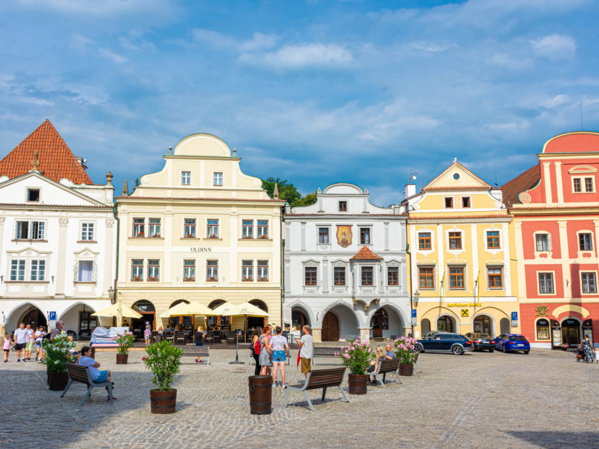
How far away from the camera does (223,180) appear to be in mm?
40211

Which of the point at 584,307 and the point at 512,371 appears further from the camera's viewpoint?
the point at 584,307

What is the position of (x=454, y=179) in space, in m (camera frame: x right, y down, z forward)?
(11.53, -3.37, 42.74)

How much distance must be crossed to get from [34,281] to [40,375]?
818 inches

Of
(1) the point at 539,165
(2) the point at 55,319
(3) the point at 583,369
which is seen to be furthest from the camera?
(1) the point at 539,165

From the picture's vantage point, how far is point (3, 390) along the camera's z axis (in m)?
15.4

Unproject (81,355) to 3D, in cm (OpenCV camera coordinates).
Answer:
(-556, 335, 1456)

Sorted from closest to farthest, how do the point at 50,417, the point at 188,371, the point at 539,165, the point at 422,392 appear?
1. the point at 50,417
2. the point at 422,392
3. the point at 188,371
4. the point at 539,165

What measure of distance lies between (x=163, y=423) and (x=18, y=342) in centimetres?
1478

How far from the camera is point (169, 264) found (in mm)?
38685

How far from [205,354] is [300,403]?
9906 mm

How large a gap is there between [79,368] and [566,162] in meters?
38.5

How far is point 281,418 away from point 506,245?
33.2 m

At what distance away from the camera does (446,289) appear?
4127 cm

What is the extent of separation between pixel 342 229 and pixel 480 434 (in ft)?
101

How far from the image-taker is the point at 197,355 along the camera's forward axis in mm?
23235

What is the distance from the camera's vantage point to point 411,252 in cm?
4181

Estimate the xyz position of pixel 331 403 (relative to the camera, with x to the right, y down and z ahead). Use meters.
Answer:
(0.78, 4.41, 14.15)

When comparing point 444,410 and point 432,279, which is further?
point 432,279

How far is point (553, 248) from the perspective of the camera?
135ft

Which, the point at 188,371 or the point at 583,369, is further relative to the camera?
the point at 583,369

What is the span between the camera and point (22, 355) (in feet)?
91.4

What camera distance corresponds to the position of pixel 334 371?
1362 cm
